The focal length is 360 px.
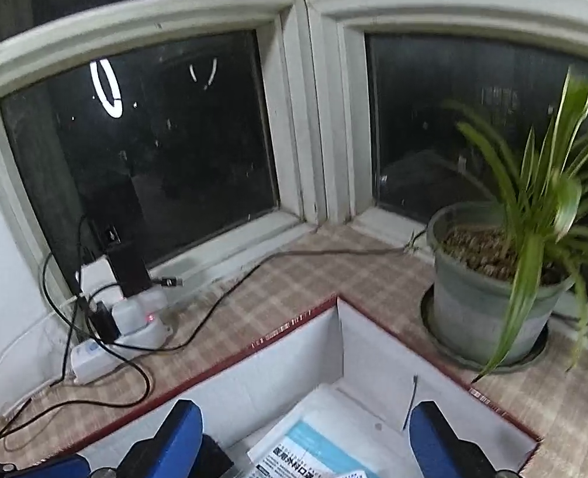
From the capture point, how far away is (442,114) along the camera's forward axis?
0.425m

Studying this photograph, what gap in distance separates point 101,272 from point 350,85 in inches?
15.92

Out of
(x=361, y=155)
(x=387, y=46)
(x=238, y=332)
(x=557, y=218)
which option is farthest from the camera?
(x=361, y=155)

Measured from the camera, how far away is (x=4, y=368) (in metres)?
0.308

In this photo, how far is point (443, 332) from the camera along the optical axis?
1.085 ft

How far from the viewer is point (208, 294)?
1.548ft

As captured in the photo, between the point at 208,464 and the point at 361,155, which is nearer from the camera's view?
the point at 208,464

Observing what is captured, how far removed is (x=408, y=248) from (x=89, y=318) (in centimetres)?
42.9

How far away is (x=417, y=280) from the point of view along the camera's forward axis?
0.442 metres

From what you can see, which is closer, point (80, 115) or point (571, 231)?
point (571, 231)

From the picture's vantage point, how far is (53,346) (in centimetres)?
35.3

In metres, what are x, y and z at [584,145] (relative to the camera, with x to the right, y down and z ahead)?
(0.252, -0.099, 0.237)

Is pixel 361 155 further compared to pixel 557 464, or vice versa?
pixel 361 155

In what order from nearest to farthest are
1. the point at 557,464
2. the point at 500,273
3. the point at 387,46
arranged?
the point at 557,464 < the point at 500,273 < the point at 387,46

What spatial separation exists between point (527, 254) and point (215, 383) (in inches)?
9.05

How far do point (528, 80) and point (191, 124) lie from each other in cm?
41.8

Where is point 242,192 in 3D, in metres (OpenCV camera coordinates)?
(-0.080, -0.074, 0.558)

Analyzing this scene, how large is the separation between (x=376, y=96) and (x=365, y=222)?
20.1cm

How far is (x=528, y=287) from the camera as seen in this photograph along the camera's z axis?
186mm

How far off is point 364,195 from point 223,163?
0.224 m

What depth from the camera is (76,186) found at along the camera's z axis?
38.2 cm

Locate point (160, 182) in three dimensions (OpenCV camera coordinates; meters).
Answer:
(-0.178, -0.081, 0.462)

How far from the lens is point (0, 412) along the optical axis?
0.298 m
